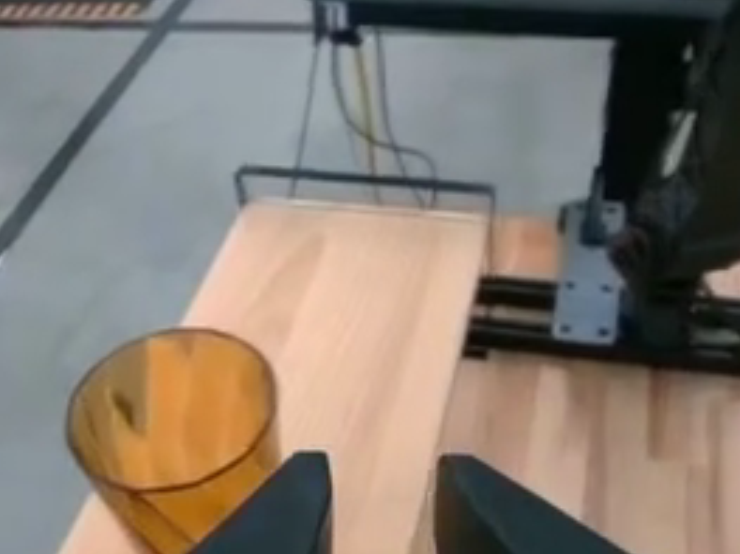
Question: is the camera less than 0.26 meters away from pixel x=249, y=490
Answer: No.

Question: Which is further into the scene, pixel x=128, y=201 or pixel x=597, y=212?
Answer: Pixel x=128, y=201 is further away.

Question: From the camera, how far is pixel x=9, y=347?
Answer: Somewhere near 2.10 meters.

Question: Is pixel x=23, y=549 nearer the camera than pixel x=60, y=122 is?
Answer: Yes.

